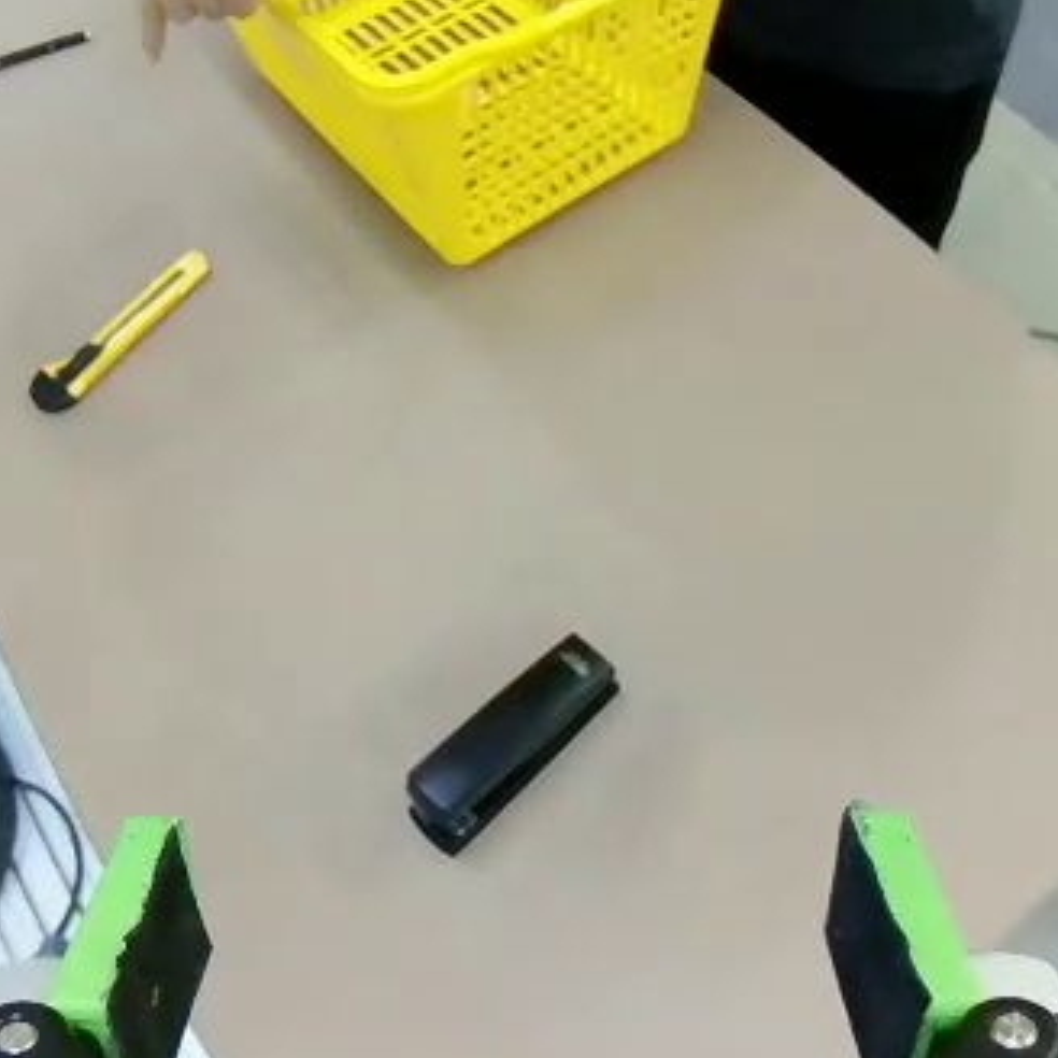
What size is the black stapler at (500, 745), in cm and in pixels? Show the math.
Actual span ≈ 11.8 cm
Endpoints: (418, 828), (596, 650)
Span in the image = √((596 - 418)² + (828 - 650)²) = 252 px
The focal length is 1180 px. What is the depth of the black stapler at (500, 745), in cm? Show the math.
Distance = focal length · actual span / span in the image = 1180 · 11.8 / 252 = 55.3 cm
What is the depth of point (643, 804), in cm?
55.0
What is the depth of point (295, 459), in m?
0.668
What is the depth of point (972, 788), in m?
0.532
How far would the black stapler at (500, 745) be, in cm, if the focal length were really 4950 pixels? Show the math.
Distance = focal length · actual span / span in the image = 4950 · 11.8 / 252 = 231.8 cm
